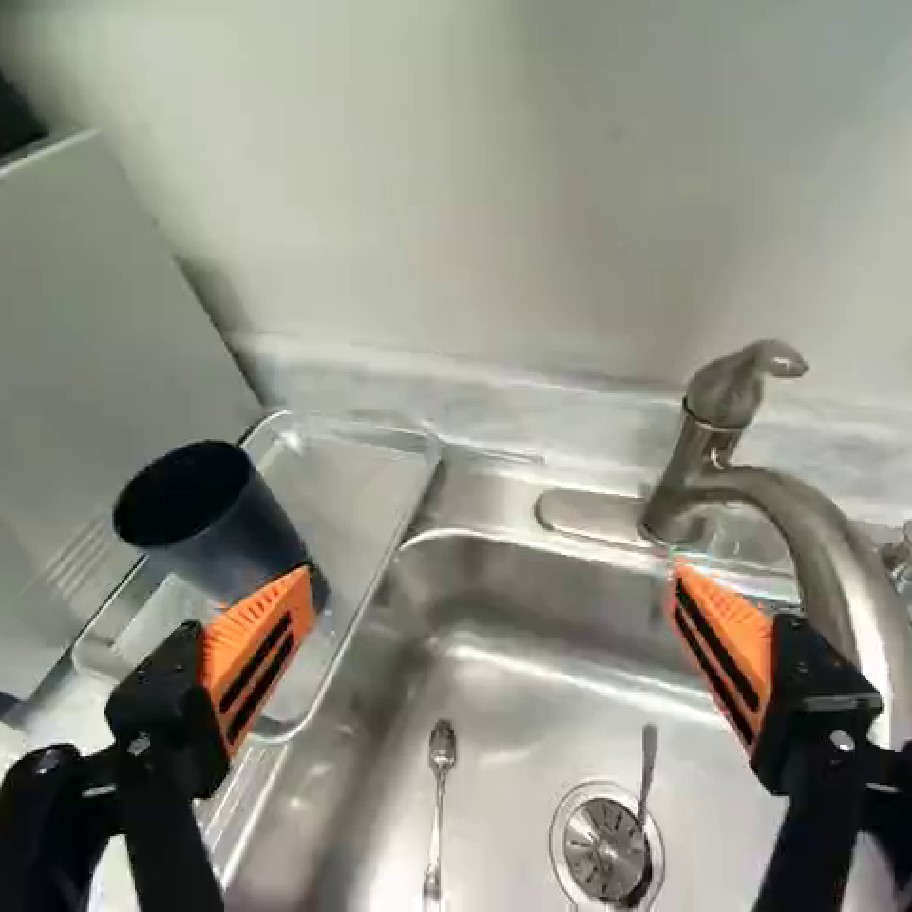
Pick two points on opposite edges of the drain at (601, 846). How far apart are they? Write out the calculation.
Physical size ≈ 11.4 cm
Opposite edges: (551, 846), (662, 846)
Size in pixels = 662 - 551 = 111 px
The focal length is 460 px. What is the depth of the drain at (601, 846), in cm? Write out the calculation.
Depth = focal length * physical size / size in pixels = 460 * 11.4 / 111 = 47.2 cm
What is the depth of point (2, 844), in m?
0.083
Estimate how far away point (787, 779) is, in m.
0.110
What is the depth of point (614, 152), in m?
0.322
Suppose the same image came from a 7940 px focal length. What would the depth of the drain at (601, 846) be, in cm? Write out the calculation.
Depth = focal length * physical size / size in pixels = 7940 * 11.4 / 111 = 815.5 cm
